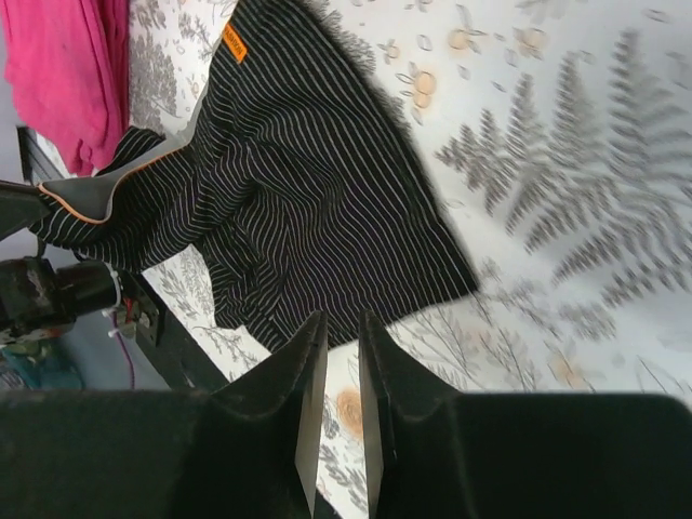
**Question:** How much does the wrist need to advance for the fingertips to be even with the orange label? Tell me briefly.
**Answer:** 199 millimeters in the pointing direction.

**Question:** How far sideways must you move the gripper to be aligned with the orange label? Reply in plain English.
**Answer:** 72 millimeters to the left to line up with the orange label.

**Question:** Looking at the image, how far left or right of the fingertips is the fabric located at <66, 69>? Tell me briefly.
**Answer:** Around 266 millimeters to the left.

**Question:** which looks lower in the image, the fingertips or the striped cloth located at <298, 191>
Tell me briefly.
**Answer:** In the image, the fingertips appear lower than the striped cloth located at <298, 191>.

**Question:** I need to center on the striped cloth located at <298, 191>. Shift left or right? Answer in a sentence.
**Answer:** For the striped cloth, it's left.

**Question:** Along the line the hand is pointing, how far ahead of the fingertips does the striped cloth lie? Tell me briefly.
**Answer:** About 127 millimeters.

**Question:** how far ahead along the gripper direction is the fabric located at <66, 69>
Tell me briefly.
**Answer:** 315 millimeters.

